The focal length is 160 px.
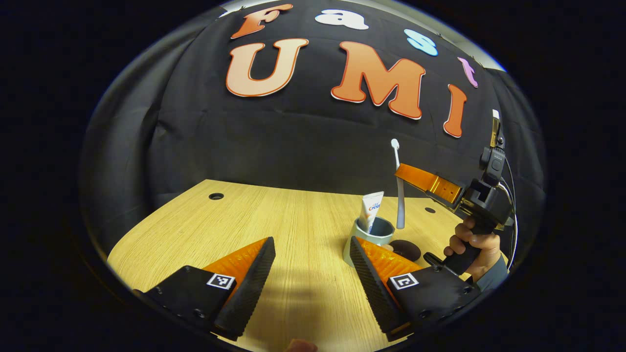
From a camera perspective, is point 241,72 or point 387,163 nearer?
point 241,72

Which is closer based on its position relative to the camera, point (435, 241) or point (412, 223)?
point (435, 241)

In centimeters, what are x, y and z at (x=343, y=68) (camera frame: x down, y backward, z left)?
(-46.2, -42.9, -11.4)

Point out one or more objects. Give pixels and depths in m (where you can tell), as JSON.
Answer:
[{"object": "toothpaste", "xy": [370, 211], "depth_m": 0.240}, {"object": "toothbrush", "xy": [400, 187], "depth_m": 0.251}, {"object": "dark coaster", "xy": [405, 249], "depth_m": 0.330}, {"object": "cup", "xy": [368, 237]}]

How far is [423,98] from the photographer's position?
18.18 inches

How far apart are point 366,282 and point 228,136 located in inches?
25.78

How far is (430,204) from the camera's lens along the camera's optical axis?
0.638 metres

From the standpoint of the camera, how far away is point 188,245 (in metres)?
0.250

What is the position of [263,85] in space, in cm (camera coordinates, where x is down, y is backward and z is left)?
(-39.2, -45.6, 17.8)

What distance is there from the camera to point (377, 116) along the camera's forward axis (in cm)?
51.9

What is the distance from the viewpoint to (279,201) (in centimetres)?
55.1

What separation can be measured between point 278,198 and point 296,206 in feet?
0.282

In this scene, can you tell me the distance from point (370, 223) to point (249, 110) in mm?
569

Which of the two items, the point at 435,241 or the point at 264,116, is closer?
the point at 435,241

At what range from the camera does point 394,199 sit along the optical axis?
663 mm

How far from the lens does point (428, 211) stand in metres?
0.553

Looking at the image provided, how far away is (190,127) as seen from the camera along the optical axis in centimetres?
50.0

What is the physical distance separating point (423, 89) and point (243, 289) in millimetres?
834
